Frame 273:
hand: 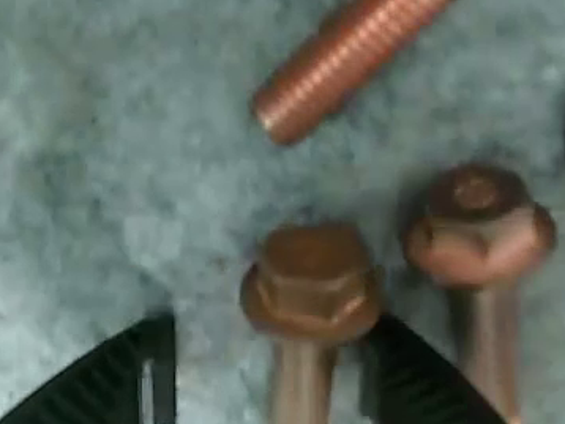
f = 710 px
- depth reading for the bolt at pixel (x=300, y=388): 0.11 m
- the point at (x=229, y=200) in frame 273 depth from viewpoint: 0.11 m
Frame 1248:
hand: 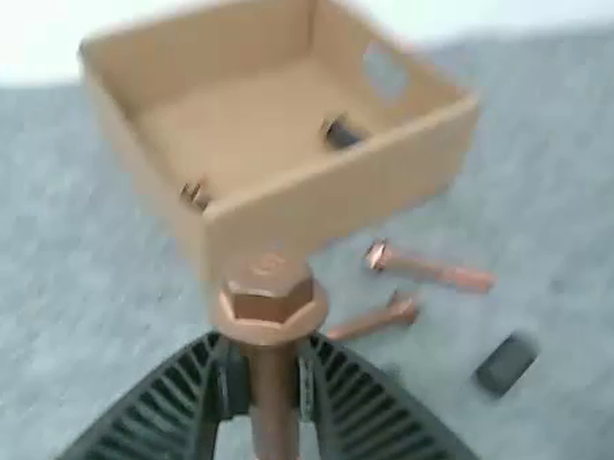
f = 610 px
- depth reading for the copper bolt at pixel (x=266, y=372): 0.12 m
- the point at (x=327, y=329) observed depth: 0.34 m
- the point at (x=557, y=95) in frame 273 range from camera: 0.11 m
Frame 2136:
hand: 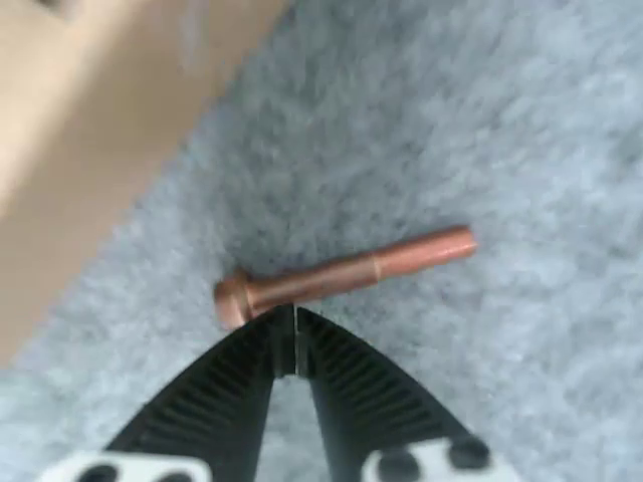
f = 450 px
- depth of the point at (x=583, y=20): 0.12 m
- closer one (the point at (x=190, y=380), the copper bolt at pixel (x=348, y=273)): the point at (x=190, y=380)
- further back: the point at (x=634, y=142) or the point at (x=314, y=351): the point at (x=634, y=142)
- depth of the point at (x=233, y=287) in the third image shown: 0.14 m
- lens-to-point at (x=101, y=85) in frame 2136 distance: 0.07 m
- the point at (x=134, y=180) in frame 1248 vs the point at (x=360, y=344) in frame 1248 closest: the point at (x=360, y=344) in frame 1248
